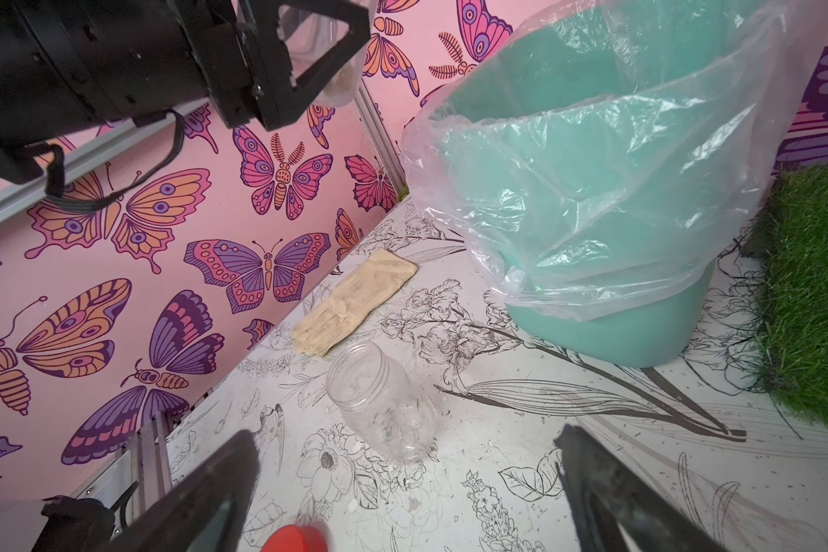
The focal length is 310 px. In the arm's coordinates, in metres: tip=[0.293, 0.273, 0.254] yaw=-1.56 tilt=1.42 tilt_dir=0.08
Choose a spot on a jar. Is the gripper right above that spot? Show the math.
Jar: pixel (388, 411)
Spot straight below the gripper: below the picture
Error right in the picture ≈ -0.090 m
Error up in the picture ≈ 0.116 m
Picture right, in the arm's axes = (cos(yaw), sin(yaw)) = (cos(-1.56), sin(-1.56)) = (0.011, -1.000)
Picture up, in the arm's axes = (-sin(yaw), cos(yaw)) = (1.000, 0.011)
Move = error right × picture right + error up × picture up = -0.090 × (0.011, -1.000) + 0.116 × (1.000, 0.011) = (0.115, 0.091) m
New position = tip + move = (0.293, 0.273) + (0.115, 0.091) = (0.408, 0.364) m
Length of the move = √(0.115² + 0.091²) = 0.147 m
Lined up (within 0.02 m)? 0.147 ≥ 0.02, so no
